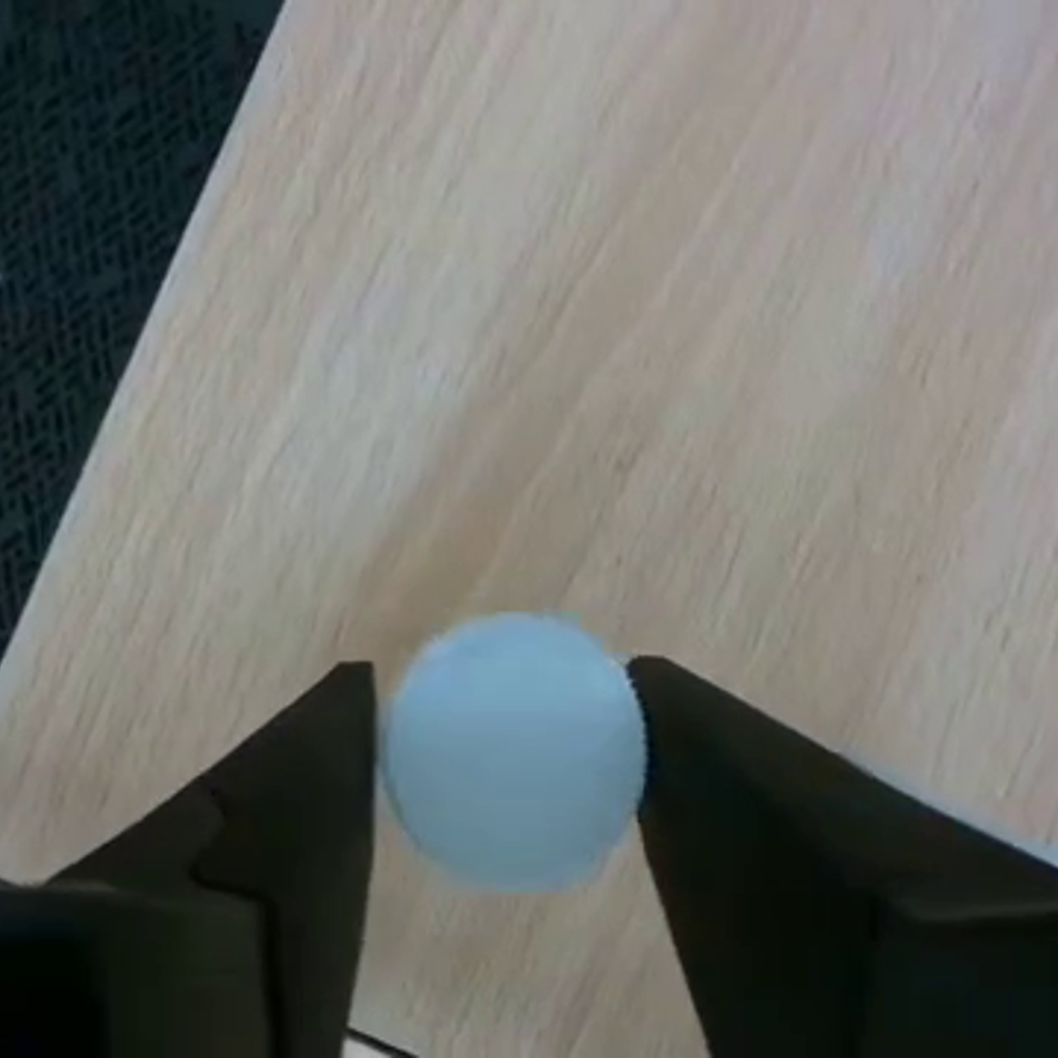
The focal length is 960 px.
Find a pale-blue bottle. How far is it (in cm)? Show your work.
Location: (518, 747)
Opposite edges: (380, 752), (645, 752)
Span in pixels = 645 − 380 = 265 px
Real span ≈ 2.5 cm
Distance = focal length × real span / span in pixels = 960 × 2.5 / 265 = 9.1 cm
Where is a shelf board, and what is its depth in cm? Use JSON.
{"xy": [756, 354], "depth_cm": 15.3}
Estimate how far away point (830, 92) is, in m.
0.15
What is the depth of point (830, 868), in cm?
6.3
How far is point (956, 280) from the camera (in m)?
0.15
